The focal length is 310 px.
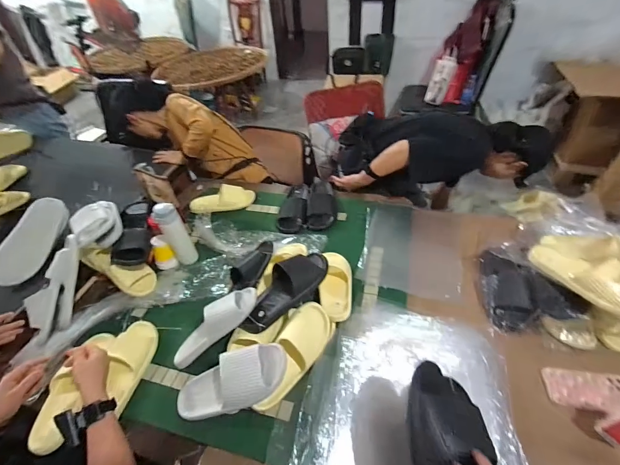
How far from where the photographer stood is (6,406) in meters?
0.640

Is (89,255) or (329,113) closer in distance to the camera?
(89,255)

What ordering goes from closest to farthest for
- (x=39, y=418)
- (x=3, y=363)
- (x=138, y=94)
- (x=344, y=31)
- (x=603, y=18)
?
(x=39, y=418) → (x=3, y=363) → (x=138, y=94) → (x=603, y=18) → (x=344, y=31)

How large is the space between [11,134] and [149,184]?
60.5 cm

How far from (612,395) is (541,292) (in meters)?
0.228

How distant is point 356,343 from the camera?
71.2 cm

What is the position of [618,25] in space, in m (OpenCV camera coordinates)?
(1.544, -1.035, 1.553)

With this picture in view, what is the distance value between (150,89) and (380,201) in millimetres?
1029

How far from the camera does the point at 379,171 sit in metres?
1.033

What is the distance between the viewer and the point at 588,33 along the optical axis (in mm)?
1613

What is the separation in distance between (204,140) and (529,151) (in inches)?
45.68

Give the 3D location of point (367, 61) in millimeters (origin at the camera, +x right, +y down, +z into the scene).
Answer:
(400, -1189, 2154)

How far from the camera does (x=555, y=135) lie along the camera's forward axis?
1771 mm

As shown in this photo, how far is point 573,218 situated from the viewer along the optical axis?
0.846 meters

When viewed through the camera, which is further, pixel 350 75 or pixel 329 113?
pixel 350 75

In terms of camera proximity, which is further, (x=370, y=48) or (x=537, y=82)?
(x=370, y=48)

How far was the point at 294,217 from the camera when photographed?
1.073 m

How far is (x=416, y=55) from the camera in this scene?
6.605 ft

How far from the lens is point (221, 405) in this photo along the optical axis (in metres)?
0.642

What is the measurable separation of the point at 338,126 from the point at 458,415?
4.232ft

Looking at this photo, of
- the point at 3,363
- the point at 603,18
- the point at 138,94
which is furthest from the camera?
the point at 603,18

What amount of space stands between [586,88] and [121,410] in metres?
2.546

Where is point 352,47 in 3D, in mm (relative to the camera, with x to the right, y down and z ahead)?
(295, -1274, 2131)
